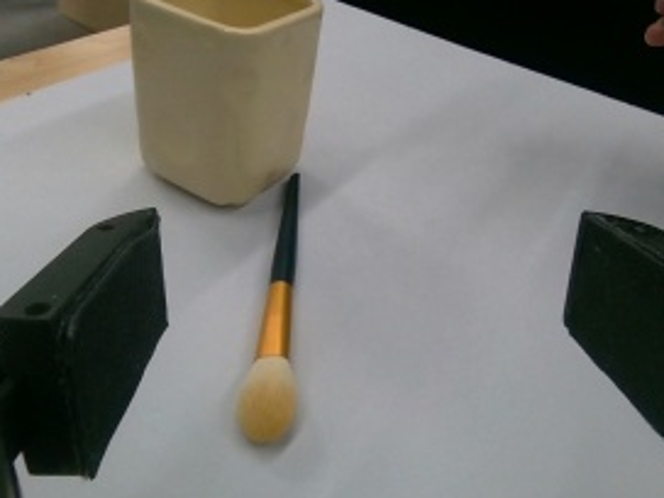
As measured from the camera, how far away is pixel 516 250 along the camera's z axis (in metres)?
0.34

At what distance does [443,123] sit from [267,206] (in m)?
0.19

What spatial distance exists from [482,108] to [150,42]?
12.15 inches

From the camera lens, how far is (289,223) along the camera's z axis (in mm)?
306

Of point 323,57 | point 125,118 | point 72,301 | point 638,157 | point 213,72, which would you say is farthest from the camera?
point 323,57

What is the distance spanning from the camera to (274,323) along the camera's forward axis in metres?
0.25

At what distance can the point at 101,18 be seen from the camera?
6.315 feet

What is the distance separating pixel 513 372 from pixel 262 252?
0.14 metres

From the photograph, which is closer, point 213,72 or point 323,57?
point 213,72

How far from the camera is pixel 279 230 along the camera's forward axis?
303mm

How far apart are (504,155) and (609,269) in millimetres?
362

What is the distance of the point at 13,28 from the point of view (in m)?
1.90

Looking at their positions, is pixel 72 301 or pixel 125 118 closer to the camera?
pixel 72 301

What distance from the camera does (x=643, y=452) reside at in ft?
0.80

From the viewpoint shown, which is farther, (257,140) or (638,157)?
(638,157)

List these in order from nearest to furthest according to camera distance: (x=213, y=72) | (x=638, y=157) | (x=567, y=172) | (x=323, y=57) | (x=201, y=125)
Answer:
1. (x=213, y=72)
2. (x=201, y=125)
3. (x=567, y=172)
4. (x=638, y=157)
5. (x=323, y=57)

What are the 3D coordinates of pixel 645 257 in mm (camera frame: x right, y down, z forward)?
(42, 1, 72)

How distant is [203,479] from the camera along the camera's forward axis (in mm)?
202

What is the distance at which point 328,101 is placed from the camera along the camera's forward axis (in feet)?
1.44

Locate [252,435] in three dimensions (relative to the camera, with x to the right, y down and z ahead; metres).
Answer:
(-0.031, 0.073, 0.209)

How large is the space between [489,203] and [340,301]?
14.7 cm

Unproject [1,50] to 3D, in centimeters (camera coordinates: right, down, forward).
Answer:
(-114.9, -69.1, 176.7)

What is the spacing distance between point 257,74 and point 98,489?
0.634 ft
